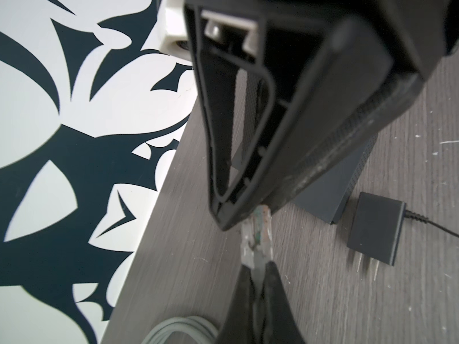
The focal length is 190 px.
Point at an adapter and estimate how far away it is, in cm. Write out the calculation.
Position in the image: (375, 232)
Edge pixels: (369, 256), (384, 197)
Apparent size = √((384 − 369)² + (256 − 197)²) = 61 px
Actual size ≈ 4.9 cm
Depth = focal length × actual size / apparent size = 190 × 4.9 / 61 = 15.3 cm
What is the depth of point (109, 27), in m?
0.367
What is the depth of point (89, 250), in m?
0.356
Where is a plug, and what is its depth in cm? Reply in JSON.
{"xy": [258, 235], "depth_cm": 7.8}
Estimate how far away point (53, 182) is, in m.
0.318
